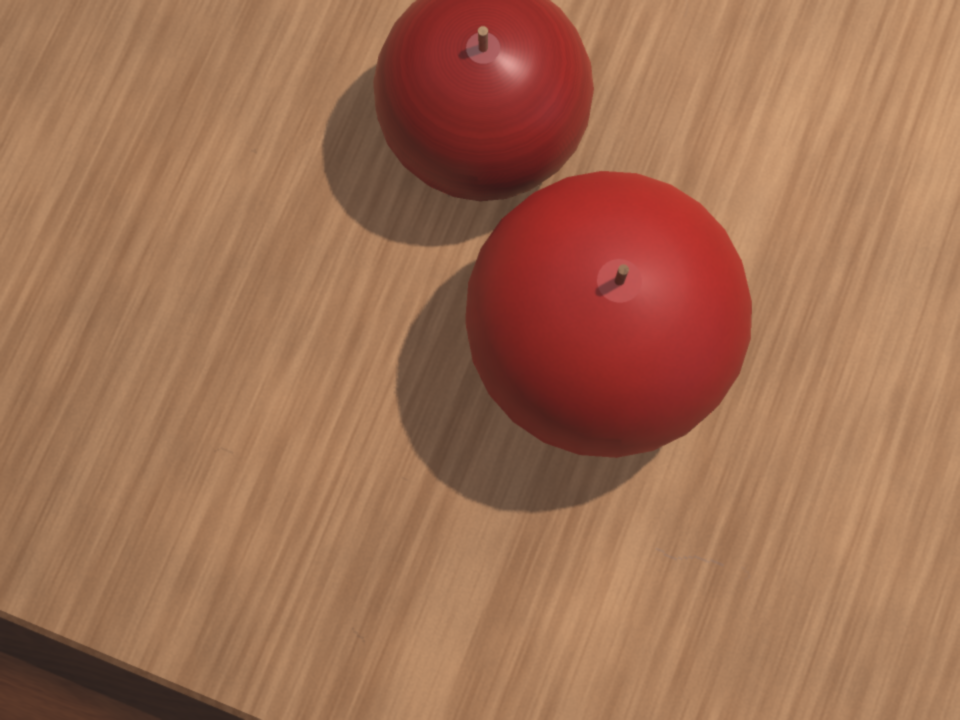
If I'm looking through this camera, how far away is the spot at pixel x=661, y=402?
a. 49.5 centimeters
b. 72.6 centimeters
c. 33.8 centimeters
c. 33.8 centimeters
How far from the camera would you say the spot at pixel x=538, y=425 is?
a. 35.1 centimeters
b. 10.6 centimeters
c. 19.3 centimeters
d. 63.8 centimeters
a. 35.1 centimeters
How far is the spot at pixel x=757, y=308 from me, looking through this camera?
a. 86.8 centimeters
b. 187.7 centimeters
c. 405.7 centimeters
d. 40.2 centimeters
d. 40.2 centimeters
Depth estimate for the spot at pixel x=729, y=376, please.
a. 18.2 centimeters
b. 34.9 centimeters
b. 34.9 centimeters
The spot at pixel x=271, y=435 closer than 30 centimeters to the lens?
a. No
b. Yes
a. No
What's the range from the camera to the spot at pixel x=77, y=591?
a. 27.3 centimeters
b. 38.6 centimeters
b. 38.6 centimeters
